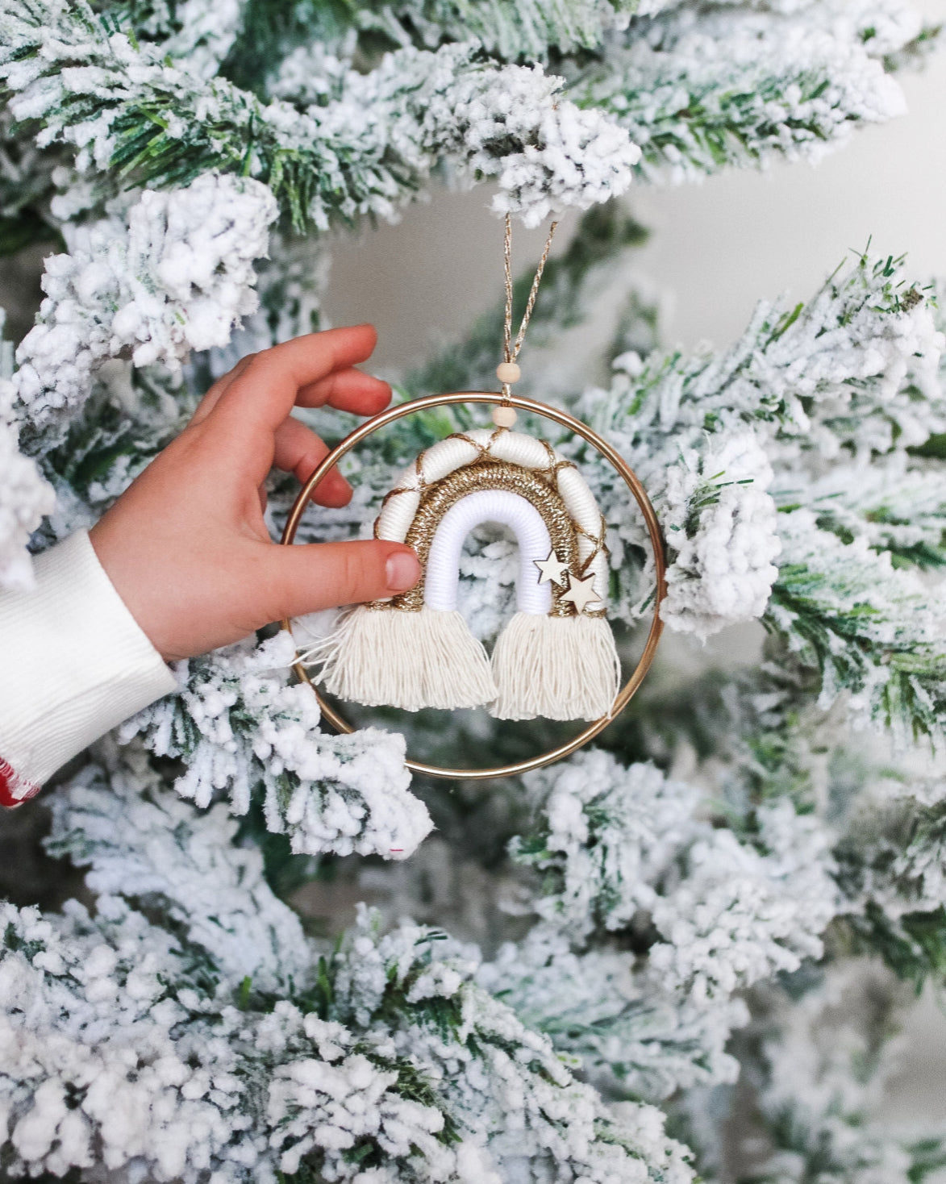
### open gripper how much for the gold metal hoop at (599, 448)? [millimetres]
103 millimetres.

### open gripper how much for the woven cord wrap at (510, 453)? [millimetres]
53 millimetres.

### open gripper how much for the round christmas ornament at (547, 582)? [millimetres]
101 millimetres.

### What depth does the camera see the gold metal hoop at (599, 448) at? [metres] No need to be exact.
0.33 metres.

